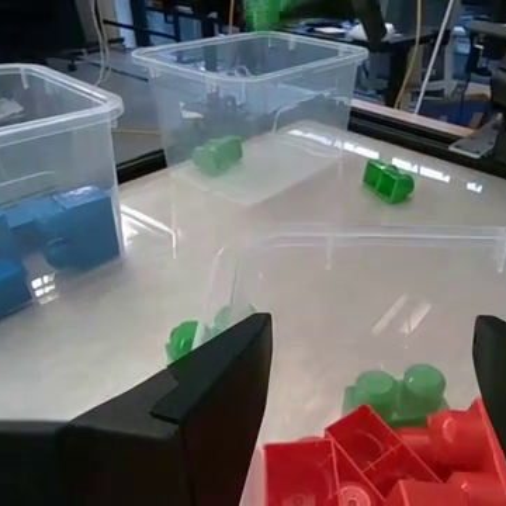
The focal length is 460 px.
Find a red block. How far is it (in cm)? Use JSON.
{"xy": [300, 463], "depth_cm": 22.5}
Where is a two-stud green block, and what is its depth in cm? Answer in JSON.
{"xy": [390, 183], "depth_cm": 55.4}
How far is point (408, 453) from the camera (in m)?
0.246
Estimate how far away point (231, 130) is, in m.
0.481
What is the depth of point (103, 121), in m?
0.348
